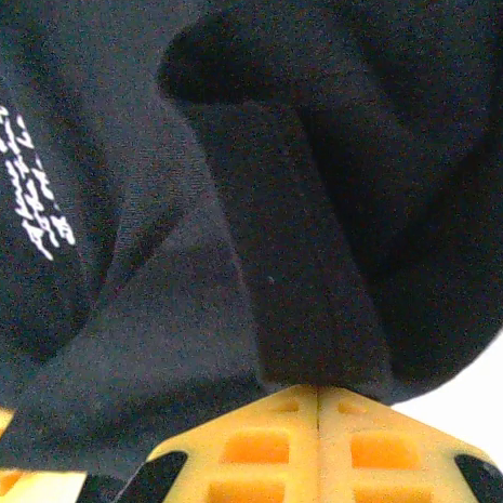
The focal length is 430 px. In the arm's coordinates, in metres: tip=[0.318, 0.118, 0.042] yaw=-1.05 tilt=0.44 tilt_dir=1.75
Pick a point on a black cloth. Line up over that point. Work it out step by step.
Black cloth: pixel (460, 118)
Going straight down, the gripper lands at: (361, 346)
Gap right in the picture ≈ 0.020 m
Gap up in the picture ≈ 0.060 m
Picture right, in the arm's axes = (cos(yaw), sin(yaw)) = (cos(-1.05), sin(-1.05)) = (0.498, -0.867)
Picture up, in the arm's axes = (-sin(yaw), cos(yaw)) = (0.867, 0.498)
Move = gap right · picture right + gap up · picture up = 0.020 · (0.498, -0.867) + 0.060 · (0.867, 0.498) = (0.062, 0.013) m
Target = tip + move = (0.318, 0.118) + (0.062, 0.013) = (0.380, 0.131) m
Distance to move = √(0.062² + 0.013²) = 0.063 m
Lined up to begin with (within 0.02 m)? 0.063 ≥ 0.02, so no
